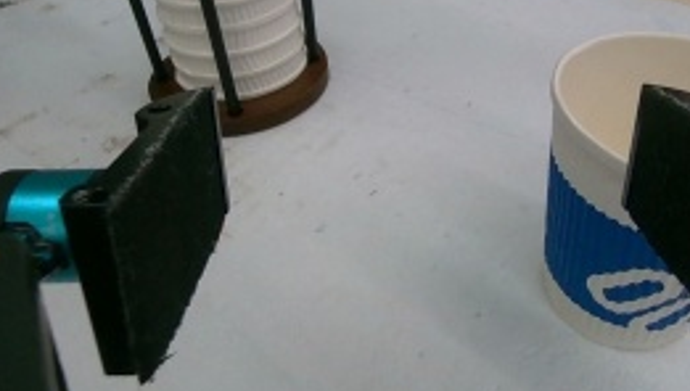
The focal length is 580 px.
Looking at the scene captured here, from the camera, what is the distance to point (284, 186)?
0.930ft

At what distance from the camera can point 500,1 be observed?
0.41 metres

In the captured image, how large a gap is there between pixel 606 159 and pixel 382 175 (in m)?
0.14

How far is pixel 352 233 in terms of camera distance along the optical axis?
0.26 m

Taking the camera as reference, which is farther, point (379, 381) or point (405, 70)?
point (405, 70)

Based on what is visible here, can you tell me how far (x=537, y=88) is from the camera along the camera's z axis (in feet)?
1.07

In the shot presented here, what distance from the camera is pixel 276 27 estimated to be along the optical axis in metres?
0.30

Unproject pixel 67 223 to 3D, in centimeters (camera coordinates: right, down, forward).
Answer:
(-3.3, 0.3, 7.2)

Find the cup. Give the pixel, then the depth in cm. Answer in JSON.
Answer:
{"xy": [596, 225], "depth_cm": 16.9}

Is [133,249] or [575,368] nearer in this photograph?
[133,249]

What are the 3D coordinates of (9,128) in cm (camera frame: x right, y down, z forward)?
(-19.3, -4.0, 34.1)

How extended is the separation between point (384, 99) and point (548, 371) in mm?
181

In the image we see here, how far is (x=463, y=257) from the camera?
0.24m

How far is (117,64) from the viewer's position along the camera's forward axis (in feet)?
1.27

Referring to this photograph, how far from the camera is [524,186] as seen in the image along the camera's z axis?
0.879ft

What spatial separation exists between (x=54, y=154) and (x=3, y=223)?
0.860 ft

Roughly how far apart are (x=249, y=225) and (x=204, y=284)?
0.04 metres

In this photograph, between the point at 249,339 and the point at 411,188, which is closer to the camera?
the point at 249,339
